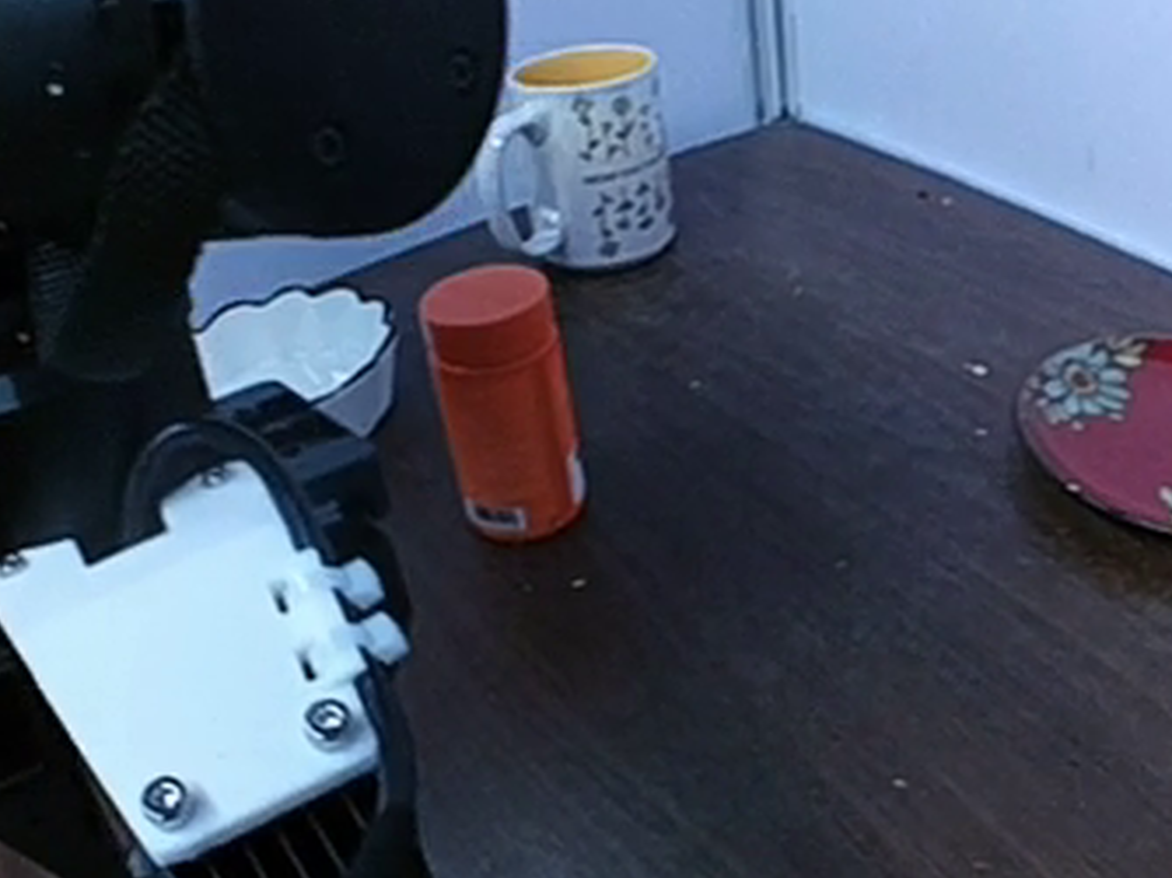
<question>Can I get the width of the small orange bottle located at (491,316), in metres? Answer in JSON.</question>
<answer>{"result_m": 0.05}</answer>
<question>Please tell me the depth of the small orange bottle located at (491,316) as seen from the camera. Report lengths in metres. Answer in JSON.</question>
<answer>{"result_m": 0.43}</answer>
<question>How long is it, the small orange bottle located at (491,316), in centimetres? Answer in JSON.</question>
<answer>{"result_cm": 11}</answer>
